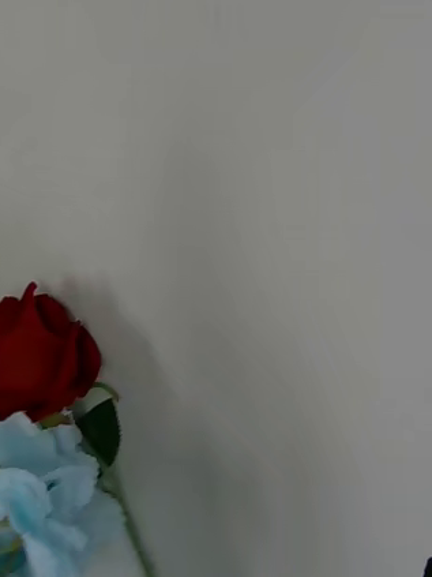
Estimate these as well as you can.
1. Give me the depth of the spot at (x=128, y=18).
26.2 centimetres.
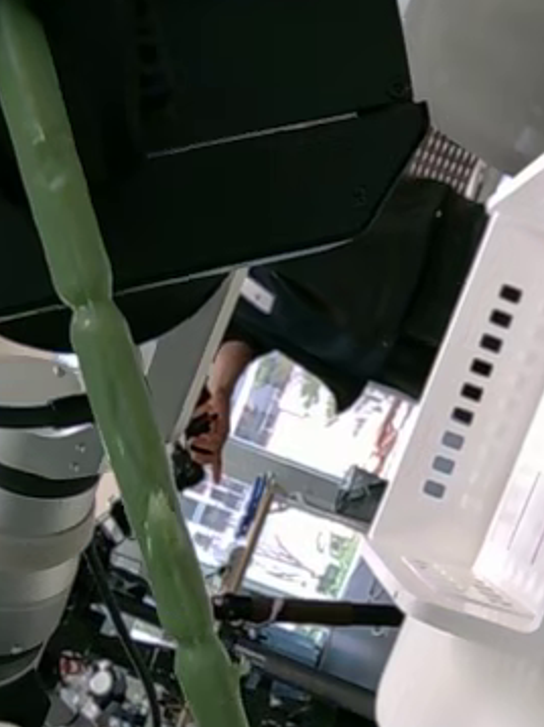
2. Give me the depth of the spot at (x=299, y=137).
13.2 centimetres.
